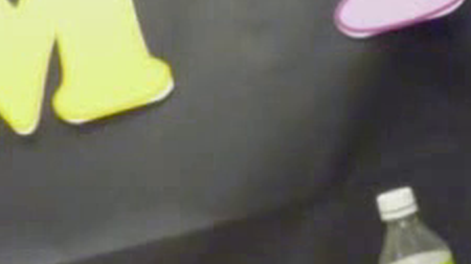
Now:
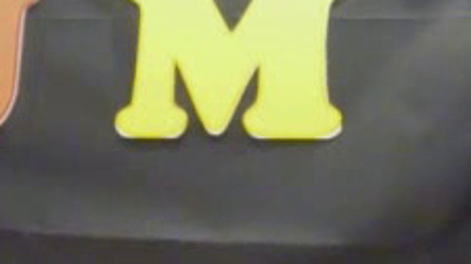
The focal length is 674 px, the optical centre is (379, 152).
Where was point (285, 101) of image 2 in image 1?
[98, 69]
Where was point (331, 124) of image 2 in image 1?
[161, 80]
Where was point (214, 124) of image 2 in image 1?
[24, 121]
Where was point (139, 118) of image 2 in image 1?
out of view
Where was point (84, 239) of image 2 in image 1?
out of view
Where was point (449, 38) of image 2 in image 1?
out of view
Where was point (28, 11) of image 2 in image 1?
out of view
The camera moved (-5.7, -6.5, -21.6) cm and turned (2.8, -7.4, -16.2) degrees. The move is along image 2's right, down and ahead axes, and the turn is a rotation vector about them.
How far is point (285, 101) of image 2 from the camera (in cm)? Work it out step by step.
Match in image 1: (98, 69)
Lens distortion: too large to triangulate
Depth by eye ≈ 100.6 cm
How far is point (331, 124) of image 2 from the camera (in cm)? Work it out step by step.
Match in image 1: (161, 80)
Lens distortion: too large to triangulate
Depth by eye ≈ 101.1 cm
